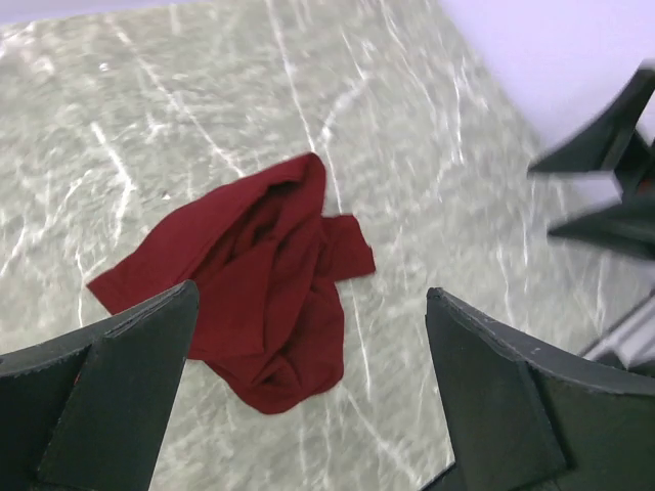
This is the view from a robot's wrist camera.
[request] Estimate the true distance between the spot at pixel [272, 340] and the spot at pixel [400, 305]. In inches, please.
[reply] 7.7 inches
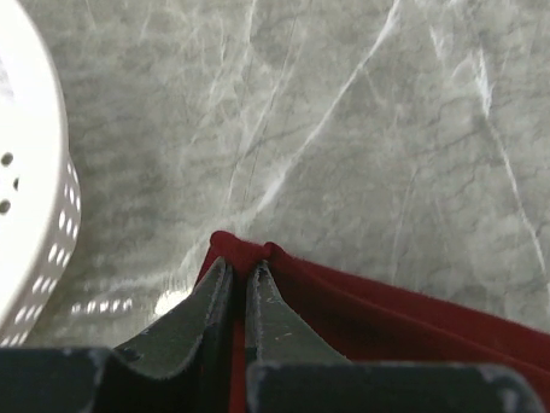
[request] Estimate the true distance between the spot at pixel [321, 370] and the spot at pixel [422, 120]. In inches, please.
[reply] 7.8 inches
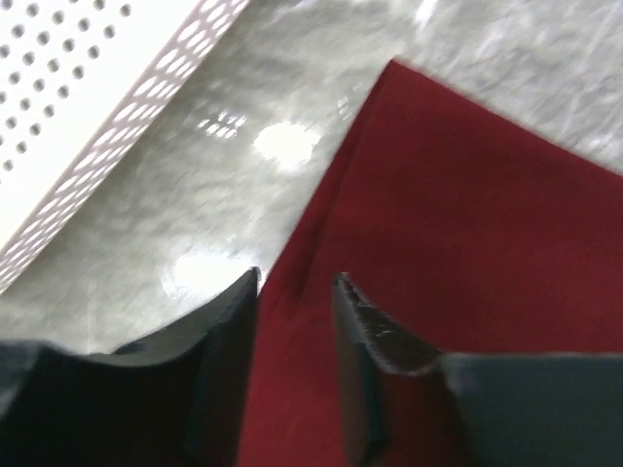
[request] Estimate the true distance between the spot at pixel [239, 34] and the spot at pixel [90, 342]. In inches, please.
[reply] 7.1 inches
